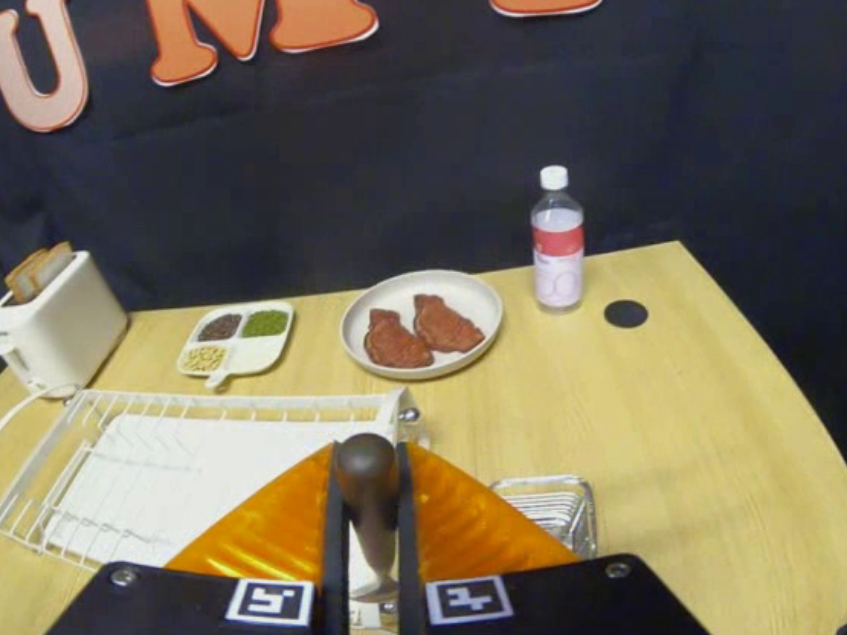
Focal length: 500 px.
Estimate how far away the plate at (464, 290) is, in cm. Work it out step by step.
Physical size ≈ 19.3 cm
Opposite edges: (342, 325), (499, 325)
Apparent size = 499 − 342 = 157 px
Distance from the camera = focal length × physical size ÷ apparent size = 500 × 19.3 ÷ 157 = 61.5 cm
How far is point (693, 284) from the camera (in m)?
0.53
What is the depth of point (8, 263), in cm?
90.8
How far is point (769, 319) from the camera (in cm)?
69.4
